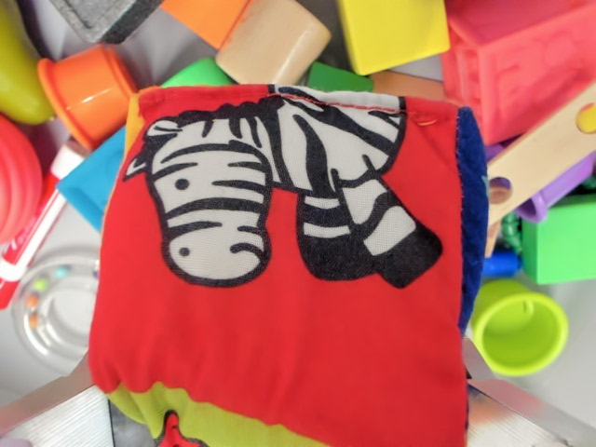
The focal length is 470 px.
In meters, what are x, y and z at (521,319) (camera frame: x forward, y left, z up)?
(0.314, -0.144, -0.063)

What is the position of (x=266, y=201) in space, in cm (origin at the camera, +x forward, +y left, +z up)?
(11.0, 0.9, 0.5)

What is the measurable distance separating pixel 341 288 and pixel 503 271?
0.728 ft

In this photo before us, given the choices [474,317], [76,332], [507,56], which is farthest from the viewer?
[76,332]

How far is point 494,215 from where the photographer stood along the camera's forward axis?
9.20 inches

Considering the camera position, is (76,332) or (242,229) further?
(76,332)

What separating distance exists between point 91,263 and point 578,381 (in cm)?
32.6

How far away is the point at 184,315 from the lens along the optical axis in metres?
0.100

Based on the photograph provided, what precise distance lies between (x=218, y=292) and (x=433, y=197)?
0.178ft

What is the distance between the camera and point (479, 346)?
28.5 cm

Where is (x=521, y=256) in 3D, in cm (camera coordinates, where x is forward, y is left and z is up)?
(29.3, -13.4, -1.9)

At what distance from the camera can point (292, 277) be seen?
0.340 ft

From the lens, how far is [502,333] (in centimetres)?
31.2

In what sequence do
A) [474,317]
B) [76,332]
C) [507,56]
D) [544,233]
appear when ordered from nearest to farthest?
1. [507,56]
2. [544,233]
3. [474,317]
4. [76,332]

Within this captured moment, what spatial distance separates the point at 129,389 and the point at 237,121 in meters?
0.066

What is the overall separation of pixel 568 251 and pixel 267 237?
22.7 centimetres

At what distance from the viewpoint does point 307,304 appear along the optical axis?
0.101 metres

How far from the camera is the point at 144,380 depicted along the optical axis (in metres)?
0.096

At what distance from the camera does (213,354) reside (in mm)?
97

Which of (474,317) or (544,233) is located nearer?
(544,233)

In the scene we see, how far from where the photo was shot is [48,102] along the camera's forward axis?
24.7 centimetres

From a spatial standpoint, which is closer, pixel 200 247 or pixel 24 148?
pixel 200 247
